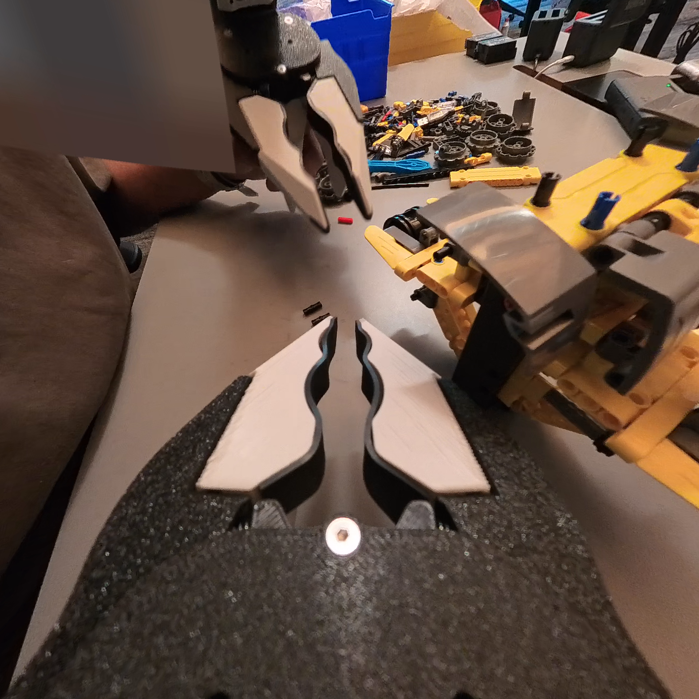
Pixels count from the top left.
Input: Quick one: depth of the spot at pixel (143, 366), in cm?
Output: 23.1 centimetres.
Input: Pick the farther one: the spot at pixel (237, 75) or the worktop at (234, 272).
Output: The worktop at (234, 272).
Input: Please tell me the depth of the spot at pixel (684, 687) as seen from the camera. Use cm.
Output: 11.0 centimetres.
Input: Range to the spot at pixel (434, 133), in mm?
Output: 389 millimetres.
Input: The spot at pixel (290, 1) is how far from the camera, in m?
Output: 0.537 metres.
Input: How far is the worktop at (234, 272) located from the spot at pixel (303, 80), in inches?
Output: 6.3 inches.
